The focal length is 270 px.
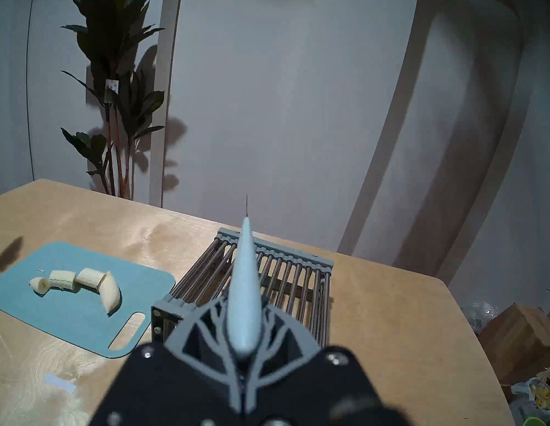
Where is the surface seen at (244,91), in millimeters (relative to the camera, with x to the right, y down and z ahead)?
(-174, -738, 1606)

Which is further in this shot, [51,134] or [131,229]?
[51,134]

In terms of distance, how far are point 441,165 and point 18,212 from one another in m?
2.030

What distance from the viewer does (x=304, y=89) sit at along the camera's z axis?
4.659 ft

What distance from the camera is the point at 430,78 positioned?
1.494 meters

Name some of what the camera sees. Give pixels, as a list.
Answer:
- grey slatted wire rack (290,277)

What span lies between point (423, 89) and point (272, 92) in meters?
0.875

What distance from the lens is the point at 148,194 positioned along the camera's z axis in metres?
1.725

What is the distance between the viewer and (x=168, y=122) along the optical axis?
1721mm

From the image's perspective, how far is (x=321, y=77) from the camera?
138.8cm

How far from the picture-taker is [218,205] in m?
1.901

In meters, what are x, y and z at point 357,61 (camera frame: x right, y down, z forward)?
(0.427, -0.771, 1.344)

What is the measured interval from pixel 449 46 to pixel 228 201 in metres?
1.665

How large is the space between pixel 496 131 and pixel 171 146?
82.92 inches

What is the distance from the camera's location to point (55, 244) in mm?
455

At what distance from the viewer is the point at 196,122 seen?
1.704 metres

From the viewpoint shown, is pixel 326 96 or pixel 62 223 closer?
pixel 62 223

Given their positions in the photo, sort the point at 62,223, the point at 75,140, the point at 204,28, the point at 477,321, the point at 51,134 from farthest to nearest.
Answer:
the point at 51,134, the point at 477,321, the point at 204,28, the point at 75,140, the point at 62,223
